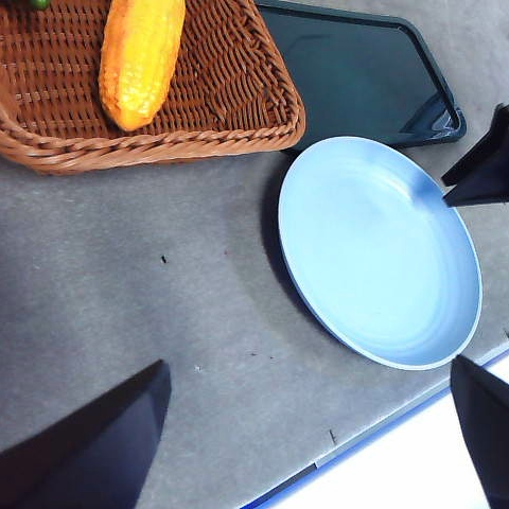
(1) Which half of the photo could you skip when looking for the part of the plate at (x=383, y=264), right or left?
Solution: left
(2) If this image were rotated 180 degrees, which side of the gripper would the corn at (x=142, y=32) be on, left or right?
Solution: right
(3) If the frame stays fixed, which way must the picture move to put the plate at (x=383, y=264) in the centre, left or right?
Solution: left
